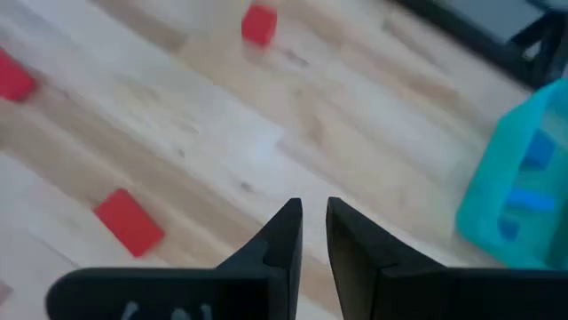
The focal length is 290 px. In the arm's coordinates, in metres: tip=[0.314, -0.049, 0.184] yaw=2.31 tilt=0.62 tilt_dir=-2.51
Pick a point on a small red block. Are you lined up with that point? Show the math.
Small red block: pixel (259, 20)
Spot straight below the gripper: (280, 228)
Error right in the picture ≈ -0.029 m
Error up in the picture ≈ 0.225 m
Picture right, in the arm's axes = (cos(yaw), sin(yaw)) = (cos(2.31), sin(2.31)) = (-0.674, 0.739)
Picture up, in the arm's axes = (-sin(yaw), cos(yaw)) = (-0.739, -0.674)
Move = error right × picture right + error up × picture up = -0.029 × (-0.674, 0.739) + 0.225 × (-0.739, -0.674) = (-0.147, -0.173) m
Target = tip + move = (0.314, -0.049) + (-0.147, -0.173) = (0.167, -0.222) m
Distance to move = √((-0.147)² + (-0.173)²) = 0.227 m
Lined up (within 0.02 m)? 0.227 ≥ 0.02, so no
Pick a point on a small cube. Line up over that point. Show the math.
Small cube: pixel (541, 147)
Spot straight below the gripper: (280, 228)
Error right in the picture ≈ 0.304 m
Error up in the picture ≈ 0.093 m
Picture right, in the arm's axes = (cos(yaw), sin(yaw)) = (cos(2.31), sin(2.31)) = (-0.674, 0.739)
Picture up, in the arm's axes = (-sin(yaw), cos(yaw)) = (-0.739, -0.674)
Move = error right × picture right + error up × picture up = 0.304 × (-0.674, 0.739) + 0.093 × (-0.739, -0.674) = (-0.274, 0.162) m
Target = tip + move = (0.314, -0.049) + (-0.274, 0.162) = (0.040, 0.113) m
Distance to move = √((-0.274)² + 0.162²) = 0.318 m
Lined up before the move (within 0.02 m)? 0.318 ≥ 0.02, so no
